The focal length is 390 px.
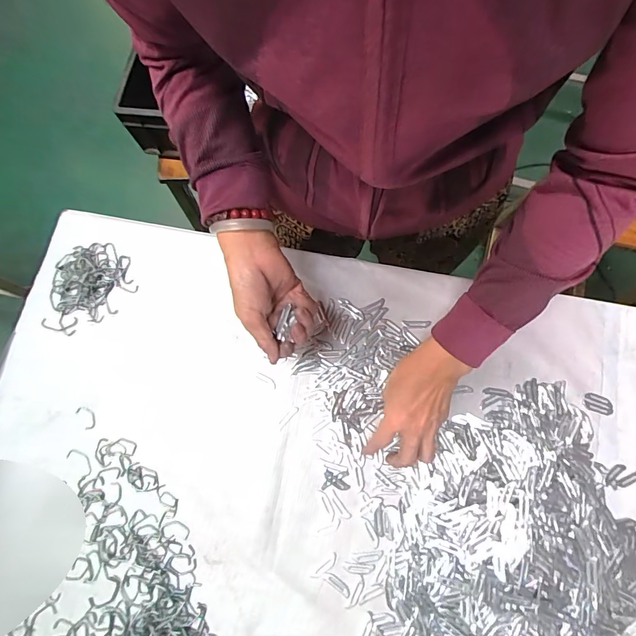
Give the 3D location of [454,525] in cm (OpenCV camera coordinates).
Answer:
(15.1, 23.0, 42.9)

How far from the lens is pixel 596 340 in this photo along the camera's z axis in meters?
0.49

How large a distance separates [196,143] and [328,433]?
13.73 inches

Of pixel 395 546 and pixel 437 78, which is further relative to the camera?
pixel 395 546

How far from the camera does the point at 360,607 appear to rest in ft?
1.41

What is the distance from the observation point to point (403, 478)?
1.505ft

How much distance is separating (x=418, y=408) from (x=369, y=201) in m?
0.21

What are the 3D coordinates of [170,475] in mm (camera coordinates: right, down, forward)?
(-177, 189, 466)

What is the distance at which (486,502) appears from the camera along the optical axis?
42.7 cm

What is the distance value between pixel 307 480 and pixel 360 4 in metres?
0.44

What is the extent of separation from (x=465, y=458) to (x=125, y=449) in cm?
40.8

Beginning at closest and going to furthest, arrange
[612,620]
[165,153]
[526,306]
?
[526,306] < [612,620] < [165,153]

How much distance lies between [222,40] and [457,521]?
0.49 meters

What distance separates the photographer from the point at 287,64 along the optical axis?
0.798 ft

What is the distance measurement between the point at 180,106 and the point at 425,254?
0.40 m

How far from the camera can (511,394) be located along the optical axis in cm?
47.7

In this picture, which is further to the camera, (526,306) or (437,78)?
(526,306)

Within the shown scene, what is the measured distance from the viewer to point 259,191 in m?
0.38

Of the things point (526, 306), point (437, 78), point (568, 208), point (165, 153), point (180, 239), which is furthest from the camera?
point (165, 153)

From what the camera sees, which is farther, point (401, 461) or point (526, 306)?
point (401, 461)

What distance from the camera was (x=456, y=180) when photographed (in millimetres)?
390

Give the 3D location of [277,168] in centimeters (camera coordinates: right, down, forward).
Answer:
(-4.6, -16.8, 43.7)

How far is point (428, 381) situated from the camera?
0.38m
